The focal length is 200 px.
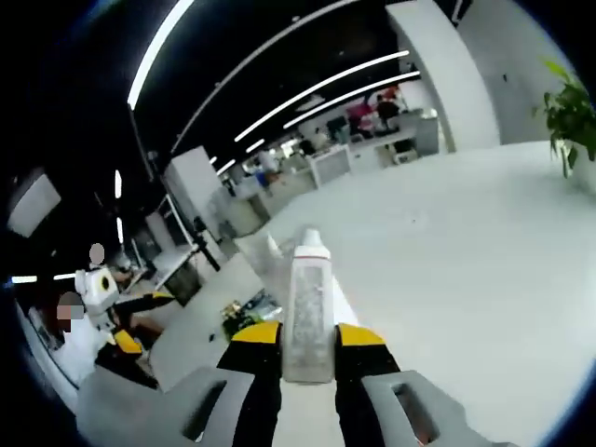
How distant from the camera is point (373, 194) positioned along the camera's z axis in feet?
2.291

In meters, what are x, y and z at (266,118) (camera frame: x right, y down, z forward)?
(-0.975, -2.559, 3.814)

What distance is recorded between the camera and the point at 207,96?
230.8cm

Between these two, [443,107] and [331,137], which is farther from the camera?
[331,137]

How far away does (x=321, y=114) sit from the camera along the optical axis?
11.817 ft

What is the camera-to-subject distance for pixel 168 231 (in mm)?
779

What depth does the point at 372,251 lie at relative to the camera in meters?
0.409

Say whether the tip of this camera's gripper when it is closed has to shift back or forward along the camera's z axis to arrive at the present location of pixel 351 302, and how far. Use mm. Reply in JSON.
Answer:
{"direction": "forward", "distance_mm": 186}

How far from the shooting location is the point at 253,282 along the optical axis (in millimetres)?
527

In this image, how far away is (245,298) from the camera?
47.2cm

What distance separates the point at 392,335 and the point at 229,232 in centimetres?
395.3

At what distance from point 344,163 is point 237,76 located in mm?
2506

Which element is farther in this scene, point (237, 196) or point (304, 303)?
point (237, 196)

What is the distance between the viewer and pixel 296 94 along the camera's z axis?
136.97 inches

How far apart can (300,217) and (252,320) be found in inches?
21.25

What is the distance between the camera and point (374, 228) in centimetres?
48.5

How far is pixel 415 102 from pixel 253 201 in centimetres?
390.2

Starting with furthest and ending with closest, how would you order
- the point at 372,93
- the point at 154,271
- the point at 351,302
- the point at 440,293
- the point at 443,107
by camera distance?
the point at 372,93, the point at 443,107, the point at 154,271, the point at 351,302, the point at 440,293

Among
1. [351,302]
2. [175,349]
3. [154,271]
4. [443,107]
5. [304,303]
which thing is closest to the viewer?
[304,303]

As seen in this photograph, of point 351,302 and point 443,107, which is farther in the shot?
point 443,107

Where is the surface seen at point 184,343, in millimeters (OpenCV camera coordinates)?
(-335, 293, 389)

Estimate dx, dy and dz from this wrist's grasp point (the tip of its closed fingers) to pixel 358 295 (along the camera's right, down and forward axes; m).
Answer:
(0.070, 0.051, 0.192)

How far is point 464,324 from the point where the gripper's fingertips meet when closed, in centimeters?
19.7

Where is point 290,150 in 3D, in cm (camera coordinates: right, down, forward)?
(-44.4, -180.7, 403.6)

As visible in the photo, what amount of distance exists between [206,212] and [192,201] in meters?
0.394

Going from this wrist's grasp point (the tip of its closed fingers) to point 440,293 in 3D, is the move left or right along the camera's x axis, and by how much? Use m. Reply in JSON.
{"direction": "right", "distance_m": 0.178}

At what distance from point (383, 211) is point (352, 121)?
3822 mm
